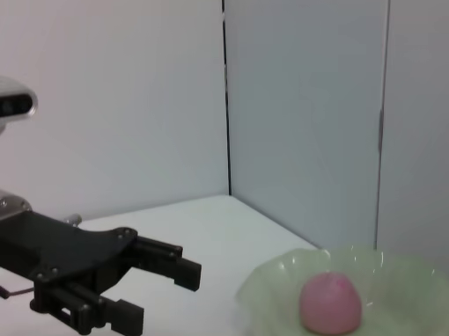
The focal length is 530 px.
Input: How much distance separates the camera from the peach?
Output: Around 52.9 centimeters.
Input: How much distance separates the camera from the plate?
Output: Around 54.8 centimeters.
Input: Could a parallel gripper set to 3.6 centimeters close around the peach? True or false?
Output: False.
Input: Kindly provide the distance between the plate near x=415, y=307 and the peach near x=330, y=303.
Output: Around 9.0 centimeters.
